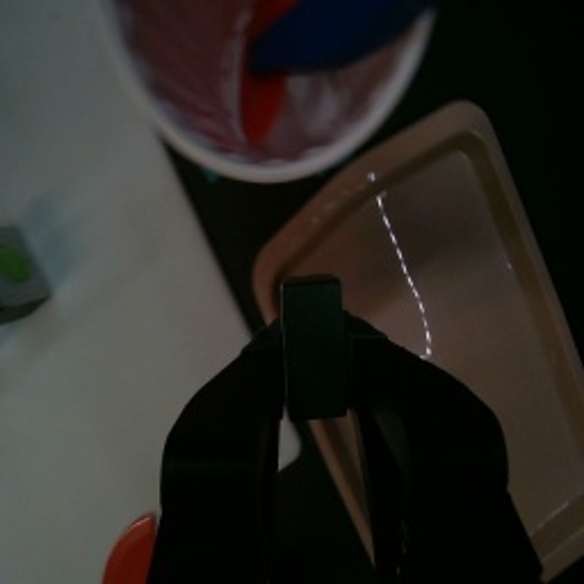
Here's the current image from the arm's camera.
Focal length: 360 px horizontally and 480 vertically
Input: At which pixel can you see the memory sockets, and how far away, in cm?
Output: No memory sockets in this image.
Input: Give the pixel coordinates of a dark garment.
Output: No dark garment in view.
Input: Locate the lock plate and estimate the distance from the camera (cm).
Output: No lock plate in view.
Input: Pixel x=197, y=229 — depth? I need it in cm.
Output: 21.2
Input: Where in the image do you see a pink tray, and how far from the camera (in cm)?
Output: x=468, y=252, 20.7 cm
